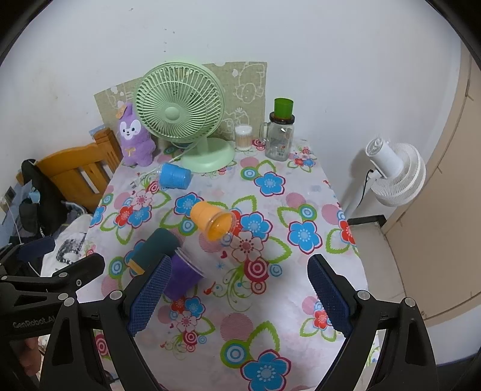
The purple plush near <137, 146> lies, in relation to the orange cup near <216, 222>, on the left side of it in the image.
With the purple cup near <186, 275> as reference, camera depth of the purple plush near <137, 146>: farther.
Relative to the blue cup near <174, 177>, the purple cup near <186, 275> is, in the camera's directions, 7.9 centimetres to the right, 19.1 centimetres down and 17.1 centimetres back.
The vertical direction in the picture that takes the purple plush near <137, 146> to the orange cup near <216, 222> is down.
